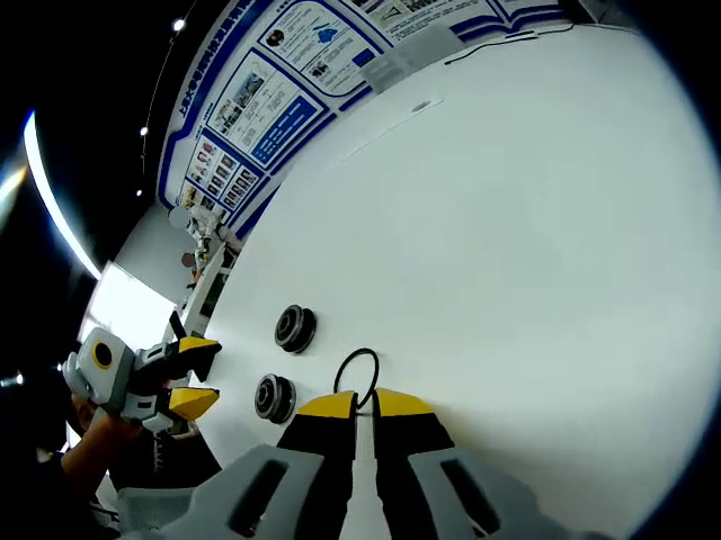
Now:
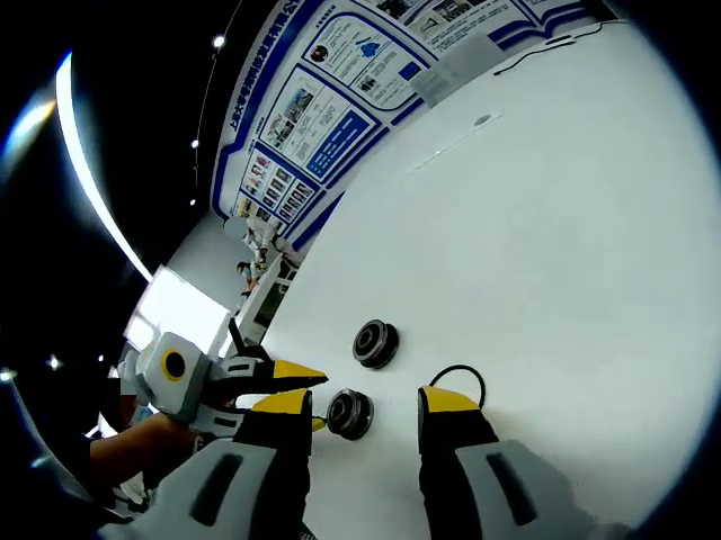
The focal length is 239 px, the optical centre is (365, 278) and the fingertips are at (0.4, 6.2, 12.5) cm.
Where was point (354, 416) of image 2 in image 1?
[276, 400]
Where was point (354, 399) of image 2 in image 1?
[275, 384]
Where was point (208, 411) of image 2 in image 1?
[133, 397]
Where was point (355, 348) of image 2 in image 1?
[276, 333]
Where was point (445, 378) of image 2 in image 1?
[353, 362]
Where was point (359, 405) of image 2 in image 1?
[281, 389]
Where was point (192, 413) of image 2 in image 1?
[121, 401]
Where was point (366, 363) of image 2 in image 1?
[286, 348]
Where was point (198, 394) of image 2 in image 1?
[126, 382]
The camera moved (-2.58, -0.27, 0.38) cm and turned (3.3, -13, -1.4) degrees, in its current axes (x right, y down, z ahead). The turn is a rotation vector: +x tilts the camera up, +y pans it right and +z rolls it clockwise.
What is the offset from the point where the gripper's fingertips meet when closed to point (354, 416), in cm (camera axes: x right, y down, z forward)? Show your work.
Same point in image 1: (276, 400)
Lens distortion: too large to triangulate
Estimated depth ≈ 15.9 cm
Right of the camera ≈ -0.8 cm
Down from the camera ≈ 10.4 cm
From the fingertips = (right, down, depth) - fingertips = (-0.8, 10.4, 15.9) - (0.4, 6.2, 12.5) = (-1.2, 4.2, 3.4) cm
If I closed now, would that point be between the fingertips? no
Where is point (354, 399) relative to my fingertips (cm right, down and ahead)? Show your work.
Same point in image 1: (275, 384)
Lens distortion: too large to triangulate
Estimated depth ≈ 16.9 cm
Right of the camera ≈ -0.8 cm
Down from the camera ≈ 9.4 cm
From the fingertips = (right, down, depth) - fingertips = (-0.8, 9.4, 16.9) - (0.4, 6.2, 12.5) = (-1.2, 3.2, 4.4) cm
If I closed now, would that point be between the fingertips? no
